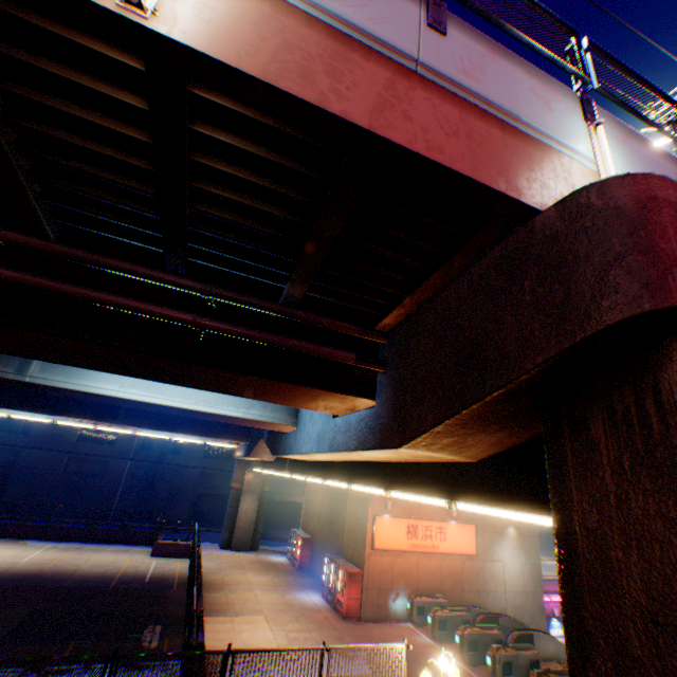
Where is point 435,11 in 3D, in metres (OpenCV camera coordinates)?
(1.13, -3.82, 3.95)

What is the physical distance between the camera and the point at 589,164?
4289mm

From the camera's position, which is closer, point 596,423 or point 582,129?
point 596,423

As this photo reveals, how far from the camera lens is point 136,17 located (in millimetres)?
2416

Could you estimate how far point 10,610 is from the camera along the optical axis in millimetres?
13320

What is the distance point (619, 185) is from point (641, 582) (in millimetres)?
3146

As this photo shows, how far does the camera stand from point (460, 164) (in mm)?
3293

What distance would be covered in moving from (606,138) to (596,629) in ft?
18.7

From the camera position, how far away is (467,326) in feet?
13.6

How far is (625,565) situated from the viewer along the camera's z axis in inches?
101

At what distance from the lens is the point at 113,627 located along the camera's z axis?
513 inches

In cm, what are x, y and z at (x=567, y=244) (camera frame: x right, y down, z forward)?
(210, -86, 310)

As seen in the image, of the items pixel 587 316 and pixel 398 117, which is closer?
pixel 587 316

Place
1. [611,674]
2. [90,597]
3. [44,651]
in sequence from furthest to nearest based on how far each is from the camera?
[90,597] → [44,651] → [611,674]

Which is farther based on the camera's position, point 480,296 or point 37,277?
point 37,277

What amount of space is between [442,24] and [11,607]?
2251 centimetres

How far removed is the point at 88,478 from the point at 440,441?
41.2 m

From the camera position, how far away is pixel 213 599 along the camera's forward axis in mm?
16875

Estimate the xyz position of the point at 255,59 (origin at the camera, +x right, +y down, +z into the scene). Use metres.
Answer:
(-0.67, -2.24, 2.72)

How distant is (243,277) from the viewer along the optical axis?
5.77 metres

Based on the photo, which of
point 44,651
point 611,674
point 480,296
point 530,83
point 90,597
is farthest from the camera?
point 90,597

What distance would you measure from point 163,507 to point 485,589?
32.2 metres

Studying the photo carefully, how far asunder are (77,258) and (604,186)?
6171 mm
